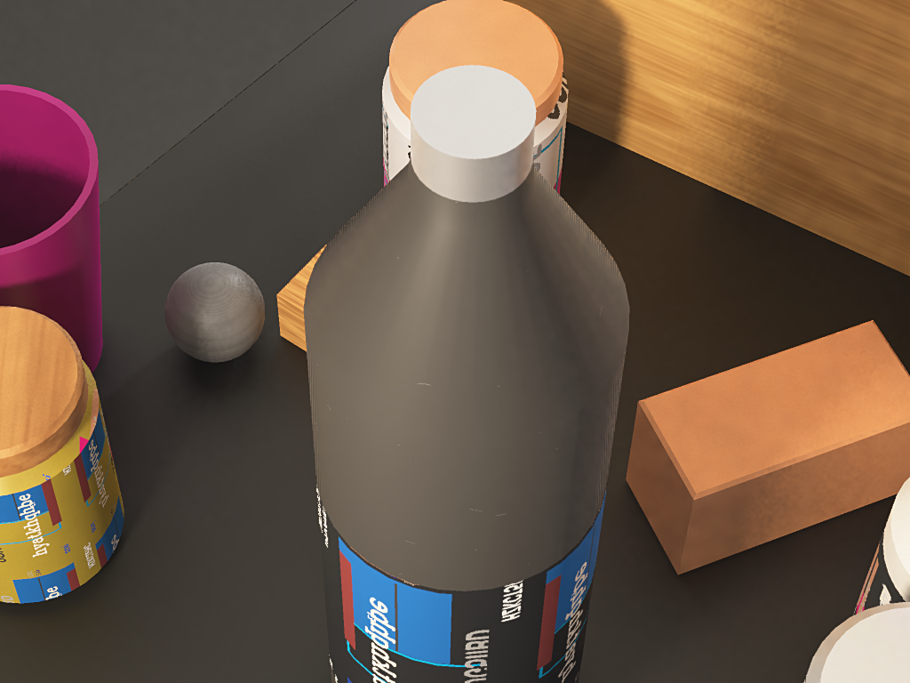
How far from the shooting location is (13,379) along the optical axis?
692 millimetres

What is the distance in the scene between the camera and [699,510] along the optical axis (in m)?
0.730

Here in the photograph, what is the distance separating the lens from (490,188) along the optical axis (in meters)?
0.486

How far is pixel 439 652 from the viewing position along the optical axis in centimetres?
61.8

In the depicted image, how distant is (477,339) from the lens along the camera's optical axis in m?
0.510

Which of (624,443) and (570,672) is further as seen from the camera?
(624,443)

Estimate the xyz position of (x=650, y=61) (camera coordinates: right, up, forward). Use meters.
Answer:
(0.081, 0.116, 0.842)

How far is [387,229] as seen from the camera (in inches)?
20.12

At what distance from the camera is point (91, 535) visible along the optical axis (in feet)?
2.421

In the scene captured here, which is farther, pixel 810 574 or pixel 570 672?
pixel 810 574

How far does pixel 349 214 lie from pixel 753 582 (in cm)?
23.6

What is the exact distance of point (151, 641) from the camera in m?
0.747

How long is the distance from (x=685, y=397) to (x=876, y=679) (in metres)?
0.155

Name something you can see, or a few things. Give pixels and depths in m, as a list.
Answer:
- bottle [463, 405]: 0.518 m

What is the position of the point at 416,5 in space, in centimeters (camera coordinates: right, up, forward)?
(-1.8, 15.5, 94.0)

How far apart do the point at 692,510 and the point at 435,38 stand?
0.212m

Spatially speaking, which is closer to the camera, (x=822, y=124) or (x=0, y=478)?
(x=0, y=478)

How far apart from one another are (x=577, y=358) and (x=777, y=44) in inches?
12.25
